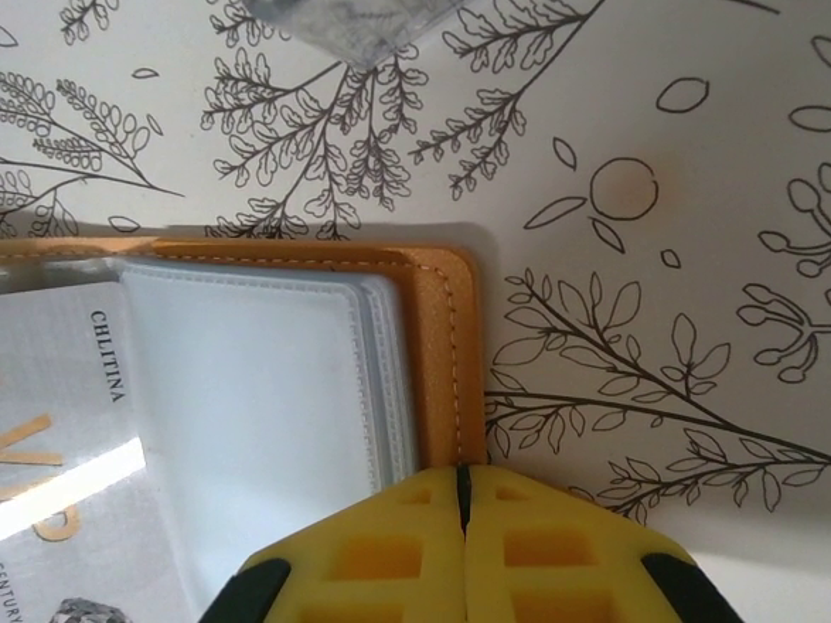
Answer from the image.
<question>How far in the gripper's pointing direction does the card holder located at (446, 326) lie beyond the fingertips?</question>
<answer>6 millimetres</answer>
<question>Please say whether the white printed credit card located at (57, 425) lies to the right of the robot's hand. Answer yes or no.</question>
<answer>no</answer>
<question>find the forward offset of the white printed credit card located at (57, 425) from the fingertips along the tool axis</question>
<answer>12 millimetres</answer>
